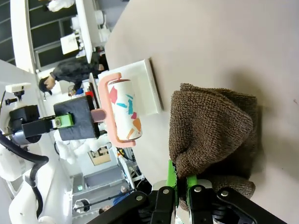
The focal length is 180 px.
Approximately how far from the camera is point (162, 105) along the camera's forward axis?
33.8cm

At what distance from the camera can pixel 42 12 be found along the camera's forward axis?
14.865 feet

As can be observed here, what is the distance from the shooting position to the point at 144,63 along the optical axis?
1.051 ft

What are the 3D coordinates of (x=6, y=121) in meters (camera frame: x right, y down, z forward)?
(-0.326, 0.018, 0.315)

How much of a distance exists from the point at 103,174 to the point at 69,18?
5.216 m

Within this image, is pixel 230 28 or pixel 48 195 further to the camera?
pixel 48 195

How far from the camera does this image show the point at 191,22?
7.32 inches

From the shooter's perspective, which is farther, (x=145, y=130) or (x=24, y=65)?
(x=24, y=65)

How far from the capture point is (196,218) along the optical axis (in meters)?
0.072

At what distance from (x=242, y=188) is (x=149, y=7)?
28.2 centimetres

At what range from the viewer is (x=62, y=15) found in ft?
15.873

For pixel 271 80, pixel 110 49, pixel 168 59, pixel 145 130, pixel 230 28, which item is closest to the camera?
pixel 271 80

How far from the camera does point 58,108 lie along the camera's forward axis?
0.318 m

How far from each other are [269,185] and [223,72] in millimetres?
123

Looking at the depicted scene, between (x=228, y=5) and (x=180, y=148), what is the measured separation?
0.130m

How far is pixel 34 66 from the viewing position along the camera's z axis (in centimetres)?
494.6

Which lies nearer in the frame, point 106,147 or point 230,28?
point 230,28

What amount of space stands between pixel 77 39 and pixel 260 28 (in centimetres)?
482.7

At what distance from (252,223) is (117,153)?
2550 mm

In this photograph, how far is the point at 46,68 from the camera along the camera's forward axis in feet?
17.126

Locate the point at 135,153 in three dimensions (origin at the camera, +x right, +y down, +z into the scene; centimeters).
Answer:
(-6.5, 19.1, 79.8)

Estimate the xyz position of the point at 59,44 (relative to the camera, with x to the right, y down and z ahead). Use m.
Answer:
(-2.966, -2.261, 5.131)

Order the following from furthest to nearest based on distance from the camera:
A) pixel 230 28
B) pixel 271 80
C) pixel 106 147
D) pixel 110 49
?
1. pixel 106 147
2. pixel 110 49
3. pixel 230 28
4. pixel 271 80
